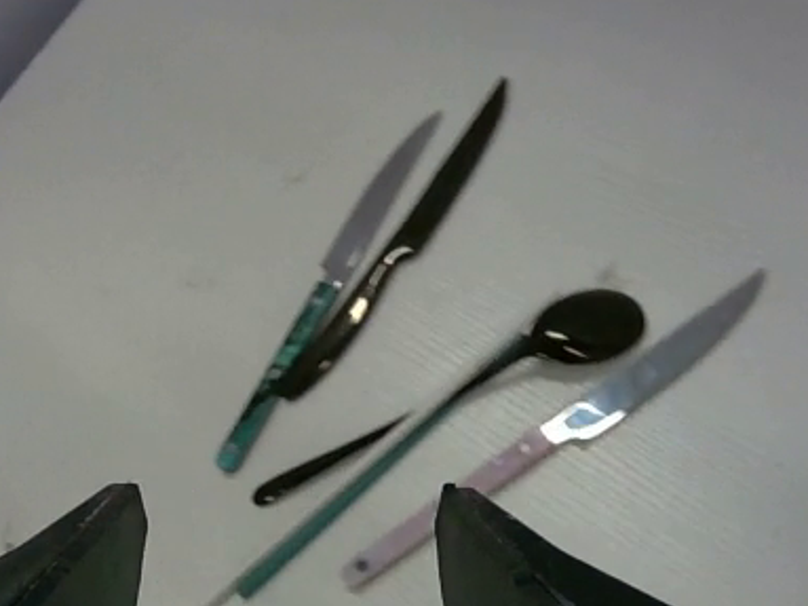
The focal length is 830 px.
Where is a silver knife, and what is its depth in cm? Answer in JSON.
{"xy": [357, 233], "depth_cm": 46.2}
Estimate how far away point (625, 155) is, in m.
0.42
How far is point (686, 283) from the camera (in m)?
0.38
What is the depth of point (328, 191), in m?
0.48
